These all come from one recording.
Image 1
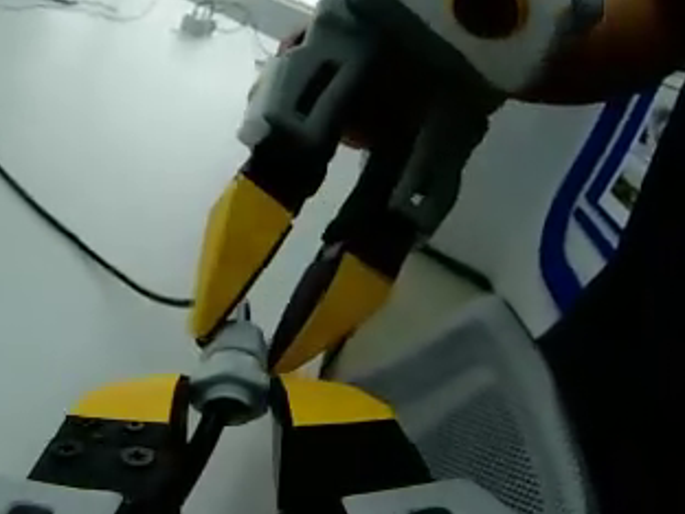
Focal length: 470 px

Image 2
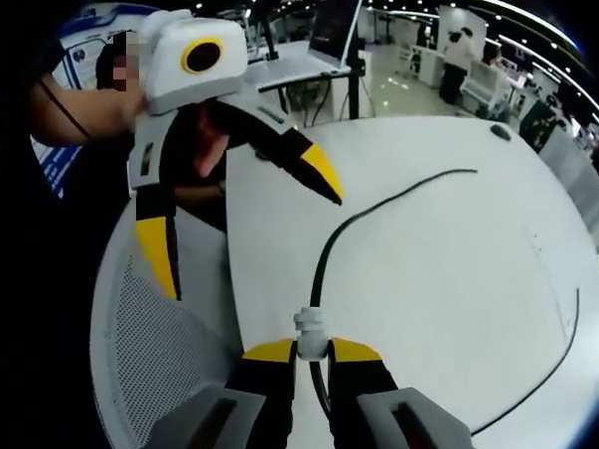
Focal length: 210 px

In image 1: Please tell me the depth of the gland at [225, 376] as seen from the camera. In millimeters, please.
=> ~120 mm.
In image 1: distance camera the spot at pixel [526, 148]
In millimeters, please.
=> ~2403 mm.
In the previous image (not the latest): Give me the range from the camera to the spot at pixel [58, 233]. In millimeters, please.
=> ~357 mm.
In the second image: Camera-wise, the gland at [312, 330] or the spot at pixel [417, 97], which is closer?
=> The gland at [312, 330].
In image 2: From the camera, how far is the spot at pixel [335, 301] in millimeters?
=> ~253 mm.
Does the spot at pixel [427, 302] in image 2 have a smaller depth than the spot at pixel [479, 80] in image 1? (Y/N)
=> N.
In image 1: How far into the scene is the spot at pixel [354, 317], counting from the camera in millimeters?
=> ~152 mm.
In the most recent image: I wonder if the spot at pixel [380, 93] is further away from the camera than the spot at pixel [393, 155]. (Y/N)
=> Y.
